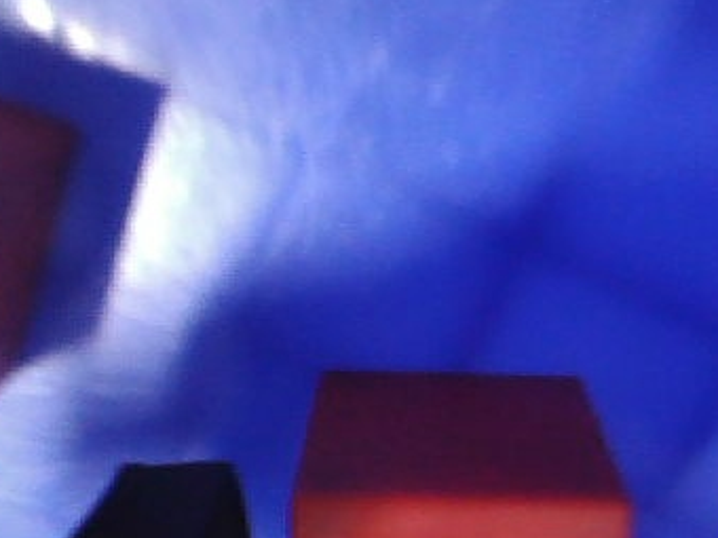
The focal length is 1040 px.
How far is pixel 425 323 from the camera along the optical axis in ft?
0.41

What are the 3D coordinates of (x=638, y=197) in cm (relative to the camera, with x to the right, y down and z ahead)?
(3.3, -0.8, 11.9)

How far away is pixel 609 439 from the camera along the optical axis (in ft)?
0.42

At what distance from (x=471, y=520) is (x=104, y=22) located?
6.5 centimetres

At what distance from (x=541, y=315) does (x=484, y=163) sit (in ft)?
0.07

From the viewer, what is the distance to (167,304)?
12.6 centimetres

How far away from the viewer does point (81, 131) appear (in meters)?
0.12

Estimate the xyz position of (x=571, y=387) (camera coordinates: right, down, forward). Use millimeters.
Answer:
(26, 14, 124)

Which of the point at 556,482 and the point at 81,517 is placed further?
the point at 81,517

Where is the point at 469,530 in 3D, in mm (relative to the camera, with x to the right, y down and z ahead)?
(11, 25, 99)

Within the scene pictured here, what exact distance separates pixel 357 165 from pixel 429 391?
28 millimetres

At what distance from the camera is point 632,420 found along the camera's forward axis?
5.09 inches

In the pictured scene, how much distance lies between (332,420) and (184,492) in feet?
0.06

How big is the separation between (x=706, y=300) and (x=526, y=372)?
0.02 m

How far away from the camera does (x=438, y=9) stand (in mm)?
114

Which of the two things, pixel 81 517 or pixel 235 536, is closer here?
pixel 235 536

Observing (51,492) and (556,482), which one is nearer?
(556,482)

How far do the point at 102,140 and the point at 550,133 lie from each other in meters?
0.05

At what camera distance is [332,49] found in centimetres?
11.6

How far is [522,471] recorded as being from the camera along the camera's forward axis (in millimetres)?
106

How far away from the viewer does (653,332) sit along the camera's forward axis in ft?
0.41
